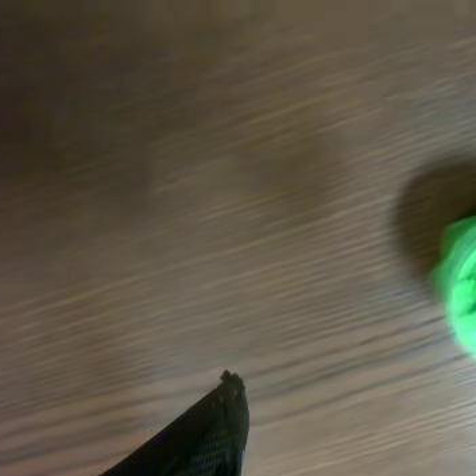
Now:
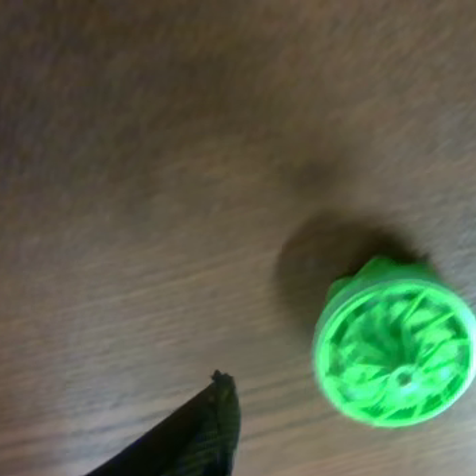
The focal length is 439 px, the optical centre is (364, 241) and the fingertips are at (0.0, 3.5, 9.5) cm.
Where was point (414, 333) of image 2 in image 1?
out of view
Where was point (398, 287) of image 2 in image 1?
out of view
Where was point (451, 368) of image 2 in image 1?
out of view
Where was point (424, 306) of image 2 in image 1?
out of view
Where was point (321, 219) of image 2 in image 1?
[440, 158]
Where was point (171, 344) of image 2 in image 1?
[288, 296]
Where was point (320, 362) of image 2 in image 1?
[453, 302]
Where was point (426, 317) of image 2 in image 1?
out of view
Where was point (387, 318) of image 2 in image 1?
out of view
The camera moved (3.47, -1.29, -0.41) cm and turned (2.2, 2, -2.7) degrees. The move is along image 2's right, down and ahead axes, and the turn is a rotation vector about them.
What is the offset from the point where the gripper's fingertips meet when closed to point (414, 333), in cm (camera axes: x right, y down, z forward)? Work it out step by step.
In image 1: out of view, so can't triangulate
Depth by eye ≈ 12.9 cm
Right of the camera = (x - centre x) * depth / focal length = (414 - 364) * 12.9 / 439 = 1.5 cm
Down from the camera = (y - centre y) * depth / focal length = (333 - 241) * 12.9 / 439 = 2.7 cm
From the fingertips = (right, down, depth) - fingertips = (1.5, 2.7, 12.9) - (0.0, 3.5, 9.5) = (1.5, -0.8, 3.4) cm
Between the fingers? no
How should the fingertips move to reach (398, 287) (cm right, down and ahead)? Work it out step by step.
In image 1: out of view, so can't triangulate
Depth by eye ≈ 12.7 cm
Right of the camera = (x - centre x) * depth / focal length = (398 - 364) * 12.7 / 439 = 1.0 cm
Down from the camera = (y - centre y) * depth / focal length = (287 - 241) * 12.7 / 439 = 1.3 cm
From the fingertips = (right, down, depth) - fingertips = (1.0, 1.3, 12.7) - (0.0, 3.5, 9.5) = (1.0, -2.2, 3.2) cm
Between the fingers? no
